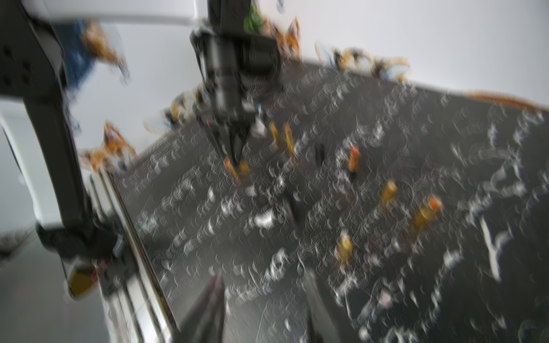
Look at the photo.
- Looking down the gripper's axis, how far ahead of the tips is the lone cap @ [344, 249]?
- 12.9 centimetres
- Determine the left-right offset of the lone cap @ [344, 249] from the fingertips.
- 10.5 centimetres right
